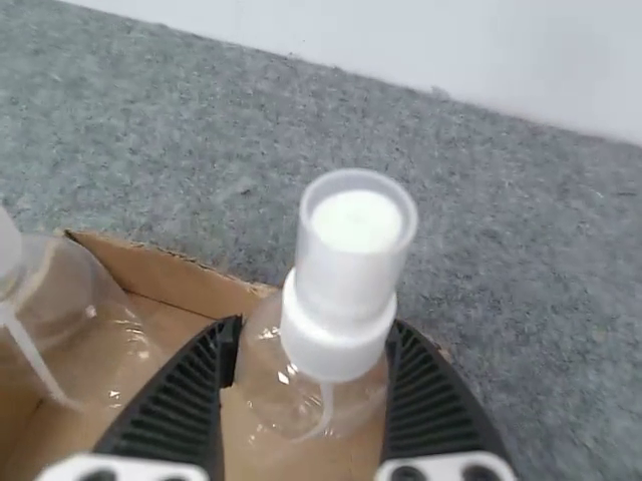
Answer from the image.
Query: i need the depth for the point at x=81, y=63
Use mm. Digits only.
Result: 373
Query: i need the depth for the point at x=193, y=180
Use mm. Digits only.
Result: 330
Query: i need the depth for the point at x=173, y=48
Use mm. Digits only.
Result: 391
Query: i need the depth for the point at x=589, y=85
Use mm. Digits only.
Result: 356
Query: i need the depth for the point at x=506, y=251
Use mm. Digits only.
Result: 324
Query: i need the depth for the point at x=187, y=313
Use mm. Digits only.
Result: 256
